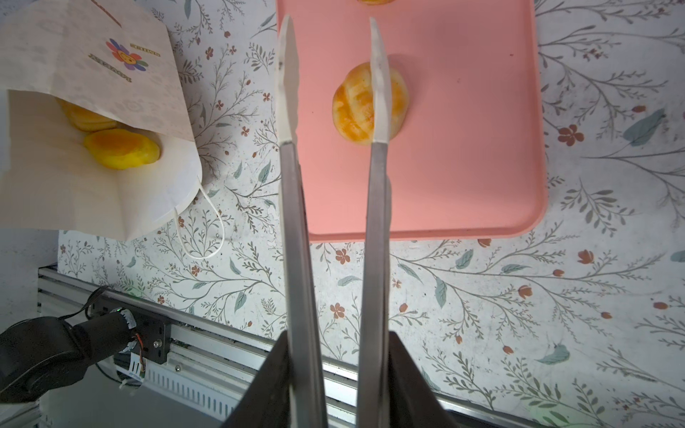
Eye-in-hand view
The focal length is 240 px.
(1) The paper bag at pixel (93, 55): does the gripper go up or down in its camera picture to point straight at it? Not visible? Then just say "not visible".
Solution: up
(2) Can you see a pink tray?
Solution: yes
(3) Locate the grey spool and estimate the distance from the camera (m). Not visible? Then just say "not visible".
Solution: not visible
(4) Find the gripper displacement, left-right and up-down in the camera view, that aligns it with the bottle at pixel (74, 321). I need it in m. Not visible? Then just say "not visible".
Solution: not visible
